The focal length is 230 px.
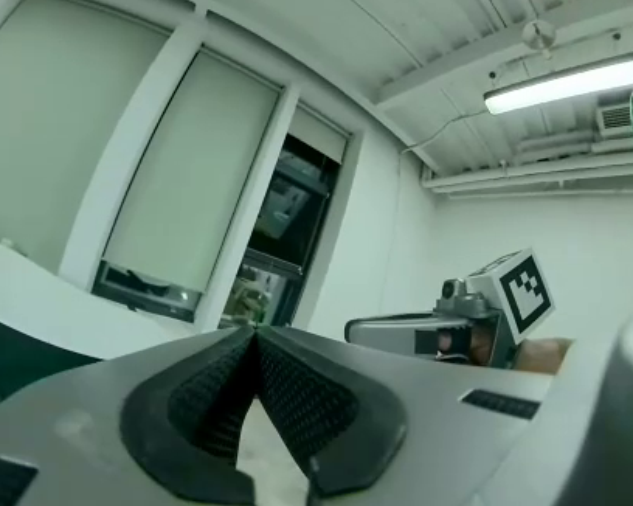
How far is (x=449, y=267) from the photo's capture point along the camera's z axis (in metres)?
2.630

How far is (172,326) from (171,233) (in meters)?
0.676

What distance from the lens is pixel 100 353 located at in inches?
25.90

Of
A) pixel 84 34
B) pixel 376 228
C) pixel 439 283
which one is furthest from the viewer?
pixel 439 283

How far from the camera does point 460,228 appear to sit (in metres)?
2.646

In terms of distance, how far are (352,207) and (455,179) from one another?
127.0 centimetres

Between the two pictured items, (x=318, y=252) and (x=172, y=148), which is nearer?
(x=172, y=148)

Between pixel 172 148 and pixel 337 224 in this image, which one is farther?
pixel 337 224

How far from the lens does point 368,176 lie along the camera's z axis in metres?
2.145

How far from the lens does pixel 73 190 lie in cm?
94.0

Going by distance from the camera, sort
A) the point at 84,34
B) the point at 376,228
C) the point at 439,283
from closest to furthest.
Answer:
the point at 84,34 < the point at 376,228 < the point at 439,283

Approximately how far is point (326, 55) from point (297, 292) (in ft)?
6.776

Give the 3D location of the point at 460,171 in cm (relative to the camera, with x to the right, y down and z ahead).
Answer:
(181.5, -92.6, 273.5)

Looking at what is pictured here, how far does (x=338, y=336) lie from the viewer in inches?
84.31

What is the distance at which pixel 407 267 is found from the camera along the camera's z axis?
2621 millimetres

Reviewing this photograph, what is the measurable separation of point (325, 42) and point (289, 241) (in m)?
1.692

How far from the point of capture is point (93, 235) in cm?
97.1

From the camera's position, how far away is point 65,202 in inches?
36.26

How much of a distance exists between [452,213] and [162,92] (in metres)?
3.143

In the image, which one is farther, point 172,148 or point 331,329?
point 331,329

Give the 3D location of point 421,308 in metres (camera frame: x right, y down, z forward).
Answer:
(1.196, 0.633, 2.723)

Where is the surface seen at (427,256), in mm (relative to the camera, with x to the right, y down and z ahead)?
(1328, 68, 2855)

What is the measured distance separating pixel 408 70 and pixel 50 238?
2915mm
